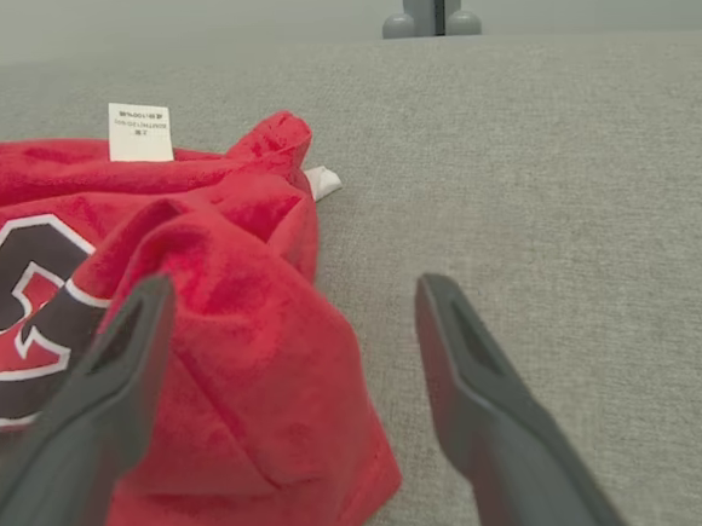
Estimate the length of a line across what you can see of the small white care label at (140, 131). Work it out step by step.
Real size: about 2.4 cm
Endpoints: (109, 131), (170, 131)
Apparent size = 170 - 109 = 61 px
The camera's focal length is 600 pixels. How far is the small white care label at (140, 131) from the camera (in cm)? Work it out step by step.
Depth = focal length * real size / apparent size = 600 * 2.4 / 61 = 23.6 cm
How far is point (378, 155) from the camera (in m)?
0.28
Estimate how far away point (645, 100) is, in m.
0.28
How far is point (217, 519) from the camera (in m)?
0.14
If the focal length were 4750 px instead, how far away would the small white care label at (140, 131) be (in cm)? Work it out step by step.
Depth = focal length * real size / apparent size = 4750 * 2.4 / 61 = 186.9 cm
